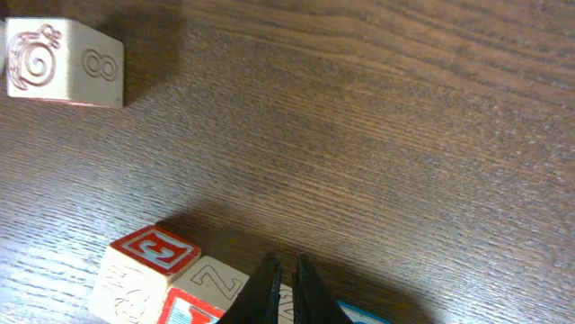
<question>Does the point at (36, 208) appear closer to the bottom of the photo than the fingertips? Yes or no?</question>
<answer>no</answer>
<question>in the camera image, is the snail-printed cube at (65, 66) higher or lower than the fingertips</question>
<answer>higher</answer>
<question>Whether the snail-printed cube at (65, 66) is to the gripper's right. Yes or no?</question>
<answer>no</answer>
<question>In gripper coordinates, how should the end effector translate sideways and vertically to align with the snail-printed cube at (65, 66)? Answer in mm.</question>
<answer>left 84 and up 58</answer>
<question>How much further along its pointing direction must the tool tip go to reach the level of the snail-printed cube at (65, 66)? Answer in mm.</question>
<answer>43</answer>
